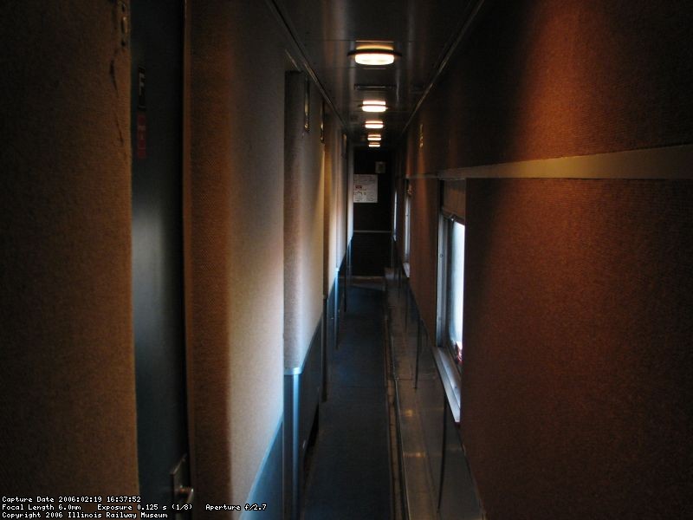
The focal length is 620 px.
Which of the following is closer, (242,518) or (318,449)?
(242,518)

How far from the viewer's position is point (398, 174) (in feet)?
31.3

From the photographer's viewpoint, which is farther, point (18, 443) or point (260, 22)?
point (260, 22)

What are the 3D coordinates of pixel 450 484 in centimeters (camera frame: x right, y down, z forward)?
(47, 103, 286)

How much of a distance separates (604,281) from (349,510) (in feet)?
10.2

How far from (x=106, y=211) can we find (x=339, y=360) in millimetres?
6025

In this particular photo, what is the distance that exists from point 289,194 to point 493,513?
194cm

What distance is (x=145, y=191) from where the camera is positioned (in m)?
1.33

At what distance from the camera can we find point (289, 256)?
3.34 meters

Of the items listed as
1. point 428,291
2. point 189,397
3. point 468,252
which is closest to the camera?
point 189,397

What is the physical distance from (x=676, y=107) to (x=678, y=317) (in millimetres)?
270

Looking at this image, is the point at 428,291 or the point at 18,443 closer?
the point at 18,443

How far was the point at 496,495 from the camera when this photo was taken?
1.80m

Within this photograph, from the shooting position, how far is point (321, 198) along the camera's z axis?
4754mm

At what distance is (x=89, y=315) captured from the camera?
84cm

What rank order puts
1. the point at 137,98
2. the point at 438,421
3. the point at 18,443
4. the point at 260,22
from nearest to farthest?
the point at 18,443 → the point at 137,98 → the point at 260,22 → the point at 438,421

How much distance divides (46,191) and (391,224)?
11.2 metres

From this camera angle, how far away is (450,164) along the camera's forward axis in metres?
3.17

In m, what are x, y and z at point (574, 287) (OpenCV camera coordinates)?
(0.43, 0.05, 1.17)

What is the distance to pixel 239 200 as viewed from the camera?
1750mm

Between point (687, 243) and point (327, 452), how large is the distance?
4042 millimetres

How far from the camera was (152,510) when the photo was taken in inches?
53.0

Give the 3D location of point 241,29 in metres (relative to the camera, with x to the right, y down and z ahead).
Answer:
(-0.29, -0.64, 1.73)
